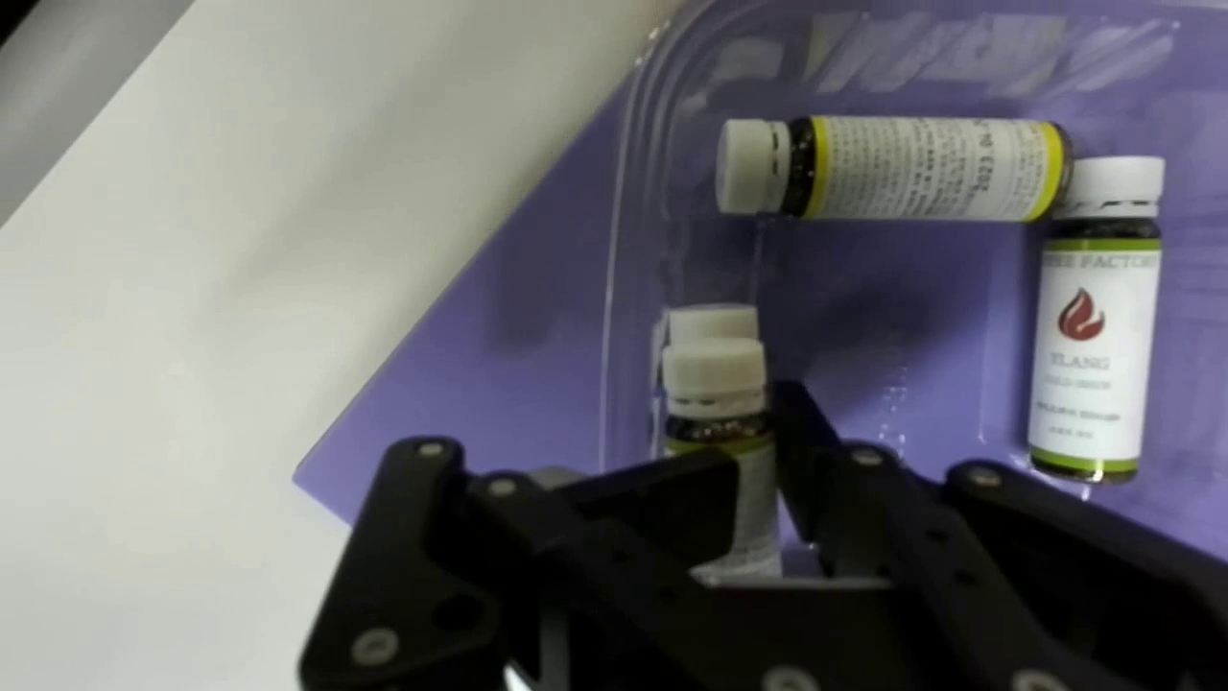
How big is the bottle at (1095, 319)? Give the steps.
Real size ≈ 8.2 cm
Edge pixels: (1081, 479), (1111, 157)
Size in the image = √((1111 − 1081)² + (479 − 157)²) = 323 px
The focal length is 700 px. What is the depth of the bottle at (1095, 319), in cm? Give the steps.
Distance = focal length × real size / size in the image = 700 × 8.2 / 323 = 17.8 cm
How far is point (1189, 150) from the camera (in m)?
0.185
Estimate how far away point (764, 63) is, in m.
0.181
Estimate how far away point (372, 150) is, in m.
0.181
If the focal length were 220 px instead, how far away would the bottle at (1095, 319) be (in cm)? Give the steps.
Distance = focal length × real size / size in the image = 220 × 8.2 / 323 = 5.6 cm
